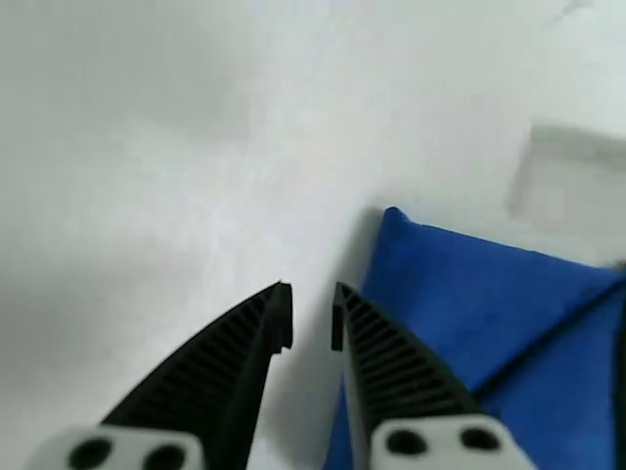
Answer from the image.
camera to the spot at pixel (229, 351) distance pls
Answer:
10.1 centimetres.
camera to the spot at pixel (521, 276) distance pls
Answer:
18.9 centimetres.
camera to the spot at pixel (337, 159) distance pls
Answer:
17.8 centimetres.
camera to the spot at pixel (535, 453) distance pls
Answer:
20.3 centimetres.
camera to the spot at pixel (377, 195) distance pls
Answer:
18.1 centimetres.
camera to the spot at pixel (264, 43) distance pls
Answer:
17.0 centimetres.
